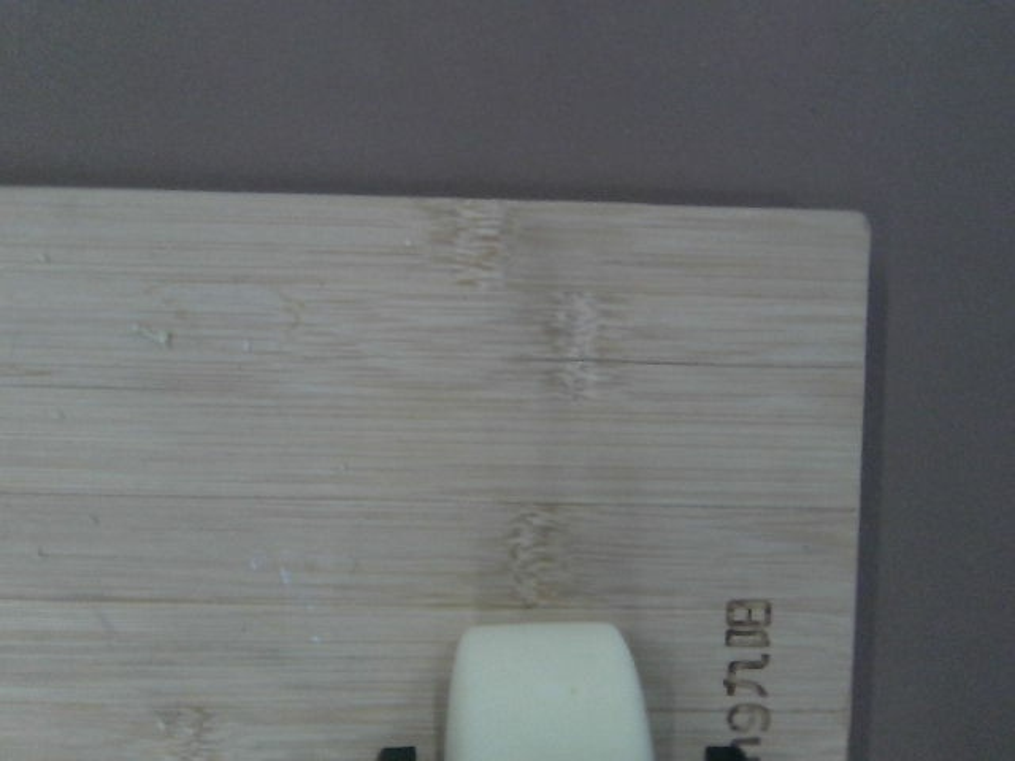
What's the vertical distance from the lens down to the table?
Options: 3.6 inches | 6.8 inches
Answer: 6.8 inches
